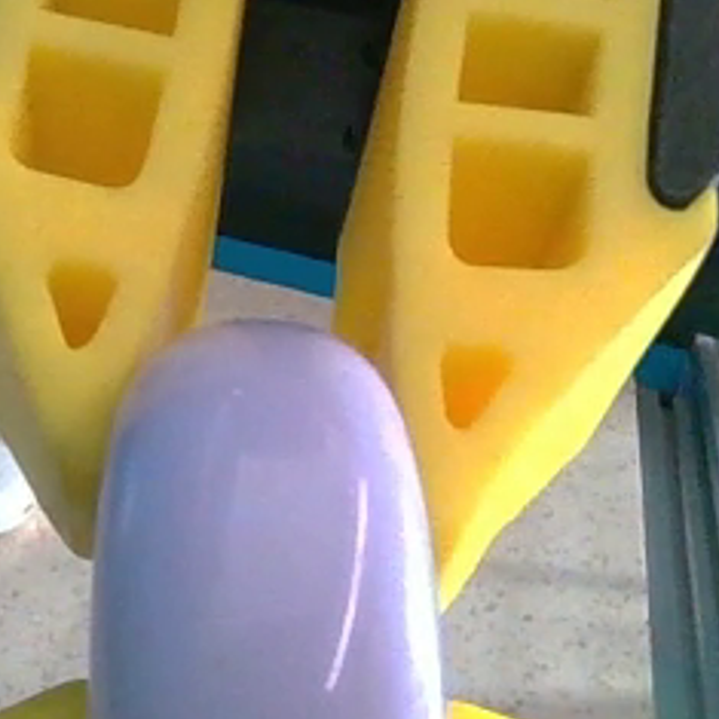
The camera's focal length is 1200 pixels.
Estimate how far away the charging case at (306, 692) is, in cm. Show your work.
Physical span ~ 1.9 cm
Edge pixels: (90, 692), (442, 692)
Span in the image = 442 - 90 = 352 px
Distance from the camera = focal length * physical span / span in the image = 1200 * 1.9 / 352 = 6.5 cm
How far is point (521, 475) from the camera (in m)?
0.090
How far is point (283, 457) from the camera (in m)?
0.065
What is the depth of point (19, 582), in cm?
47.5
